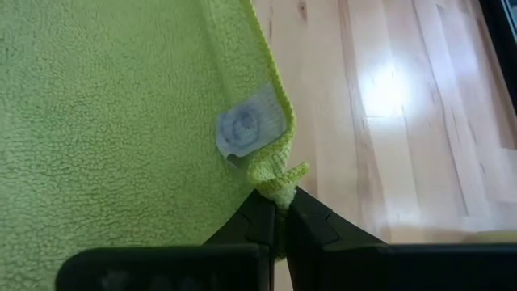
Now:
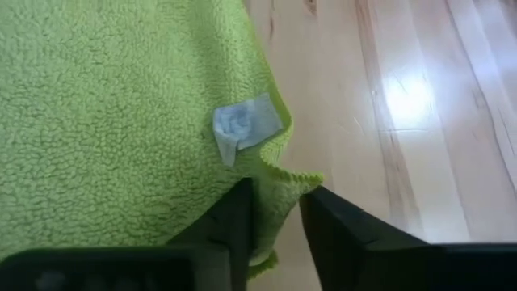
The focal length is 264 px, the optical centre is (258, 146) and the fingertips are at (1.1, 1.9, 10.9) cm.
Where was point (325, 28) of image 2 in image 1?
[314, 31]
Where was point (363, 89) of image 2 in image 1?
[341, 83]
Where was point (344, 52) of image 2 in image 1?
[328, 52]
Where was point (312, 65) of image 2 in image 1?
[302, 63]
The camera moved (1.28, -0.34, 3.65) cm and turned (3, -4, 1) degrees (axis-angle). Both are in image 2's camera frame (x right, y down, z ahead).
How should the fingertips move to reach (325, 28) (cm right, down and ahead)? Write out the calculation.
In image 1: (314, 31)
Lens distortion: small
Without the rotation = (314, 31) rotated by (-3, 4, -1) degrees = (330, 44)
Shift in y = 44 − 28 = 16 px
Pixels from centre = 44 − 146 = -102 px
Depth = (focal length × move down − pixels from centre × move ahead) / shift = (264 × (-0.34) − (-102) × 3.65) / 16 = (-89.76 − (-372.3)) / 16 = 282.54 / 16 = 17.7 cm
Right of the camera = (x − centre x) × depth / focal length = (325 − 258) × 17.7 / 264 = 4.5 cm
Down from the camera = (y − centre y) × depth / focal length = (28 − 146) × 17.7 / 264 = -7.9 cm
From the fingertips = (right, down, depth) − fingertips = (4.5, -7.9, 17.7) − (1.1, 1.9, 10.9) = (3.4, -9.8, 6.8) cm
Would the fingertips close on that exact spot? no
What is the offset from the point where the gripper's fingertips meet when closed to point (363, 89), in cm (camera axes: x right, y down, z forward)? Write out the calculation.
In image 1: (341, 83)
Lens distortion: small
Without the rotation = (341, 83) rotated by (-3, 4, -1) degrees = (360, 94)
Shift in y = 94 − 89 = 5 px, too small to triangulate
Depth by eye ≈ 17.5 cm
Right of the camera = (x − centre x) × depth / focal length = (363 − 258) × 17.5 / 264 = 7.0 cm
Down from the camera = (y − centre y) × depth / focal length = (89 − 146) × 17.5 / 264 = -3.8 cm
From the fingertips = (right, down, depth) − fingertips = (7.0, -3.8, 17.5) − (1.1, 1.9, 10.9) = (5.9, -5.7, 6.6) cm
Would the fingertips close on that exact spot? no
